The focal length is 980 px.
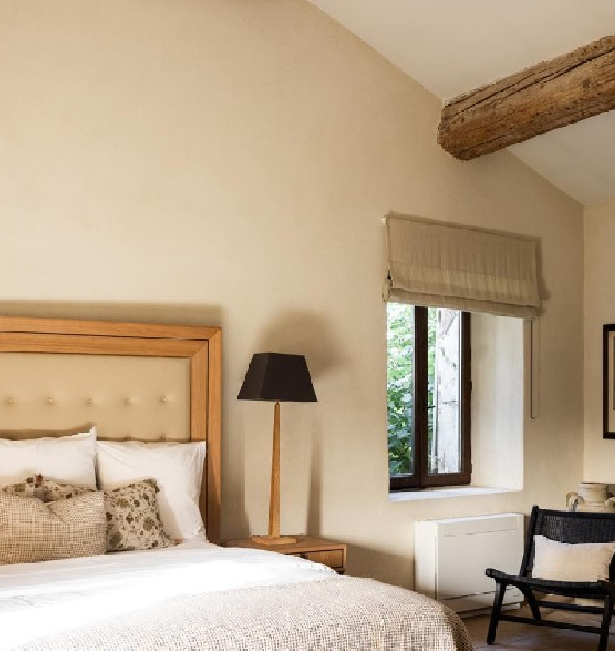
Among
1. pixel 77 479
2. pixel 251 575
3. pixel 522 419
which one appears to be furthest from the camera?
pixel 522 419

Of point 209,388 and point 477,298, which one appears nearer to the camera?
point 209,388

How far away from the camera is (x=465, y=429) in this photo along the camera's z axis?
238 inches

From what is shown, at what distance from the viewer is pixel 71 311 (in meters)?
4.28

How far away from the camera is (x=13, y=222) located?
417 centimetres

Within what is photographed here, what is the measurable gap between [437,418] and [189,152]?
2335mm

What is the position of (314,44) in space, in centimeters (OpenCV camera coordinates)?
(4, -146, 505)

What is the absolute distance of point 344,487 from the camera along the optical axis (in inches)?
199

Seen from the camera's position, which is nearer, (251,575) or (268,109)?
(251,575)

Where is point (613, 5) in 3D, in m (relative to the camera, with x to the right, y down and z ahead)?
(1.36, -1.42, 4.30)

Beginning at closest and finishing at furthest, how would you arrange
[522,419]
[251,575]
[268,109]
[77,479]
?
[251,575]
[77,479]
[268,109]
[522,419]

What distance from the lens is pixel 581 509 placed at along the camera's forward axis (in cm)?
570

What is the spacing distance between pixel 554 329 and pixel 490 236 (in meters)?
0.76

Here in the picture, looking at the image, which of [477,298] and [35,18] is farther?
[477,298]

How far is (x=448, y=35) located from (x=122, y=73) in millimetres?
1658

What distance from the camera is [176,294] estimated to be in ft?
15.0

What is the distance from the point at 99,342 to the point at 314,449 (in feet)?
4.24

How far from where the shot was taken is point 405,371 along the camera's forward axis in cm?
580

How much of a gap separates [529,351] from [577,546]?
4.15 ft

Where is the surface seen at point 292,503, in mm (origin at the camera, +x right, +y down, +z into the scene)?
(-72, 871, 4883)

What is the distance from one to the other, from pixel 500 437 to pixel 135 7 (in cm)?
322

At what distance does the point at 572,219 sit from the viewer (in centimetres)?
605

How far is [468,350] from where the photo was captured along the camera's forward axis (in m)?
6.05
